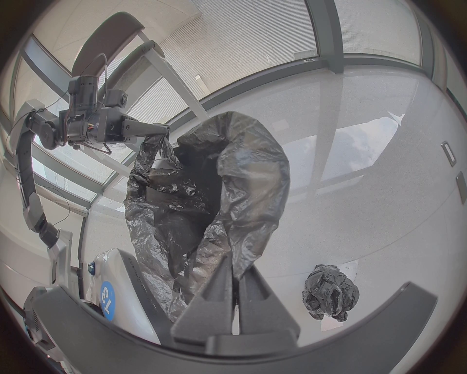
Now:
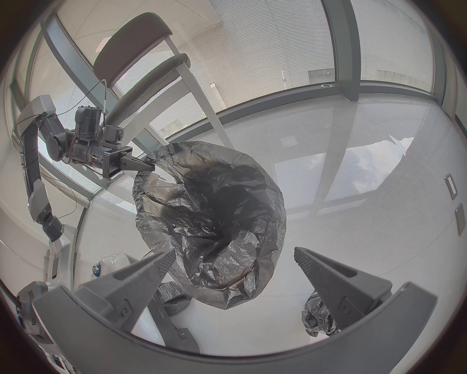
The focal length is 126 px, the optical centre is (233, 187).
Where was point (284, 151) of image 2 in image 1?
[272, 128]
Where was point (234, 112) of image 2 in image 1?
[217, 97]
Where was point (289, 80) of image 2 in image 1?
[270, 58]
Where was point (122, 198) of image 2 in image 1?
[118, 201]
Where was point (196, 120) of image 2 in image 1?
[179, 111]
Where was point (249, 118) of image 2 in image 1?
[233, 101]
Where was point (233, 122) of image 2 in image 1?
[217, 107]
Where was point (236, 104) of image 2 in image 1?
[219, 88]
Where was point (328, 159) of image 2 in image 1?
[319, 130]
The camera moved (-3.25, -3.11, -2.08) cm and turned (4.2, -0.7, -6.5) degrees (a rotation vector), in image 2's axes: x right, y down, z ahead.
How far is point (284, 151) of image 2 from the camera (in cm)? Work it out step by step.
In image 1: (272, 128)
Lens distortion: small
Corrected for the turn = (272, 128) rotated by (-4.2, 0.7, 6.5) degrees = (278, 143)
Shift in y = 143 − 151 = -8 px, too small to triangulate
Estimated depth ≈ 48.8 cm
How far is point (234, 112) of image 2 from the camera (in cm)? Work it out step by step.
In image 1: (217, 97)
Lens distortion: too large to triangulate
Estimated depth ≈ 71.6 cm
